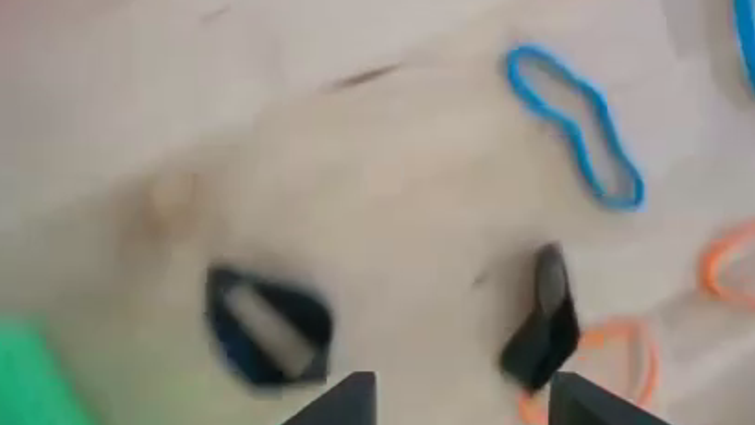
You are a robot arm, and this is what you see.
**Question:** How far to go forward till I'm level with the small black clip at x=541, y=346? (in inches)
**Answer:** 4.6in.

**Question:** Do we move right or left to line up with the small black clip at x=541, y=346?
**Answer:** Right.

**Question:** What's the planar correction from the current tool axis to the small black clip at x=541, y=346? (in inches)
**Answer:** Right: 1.7in and down: 1.7in.

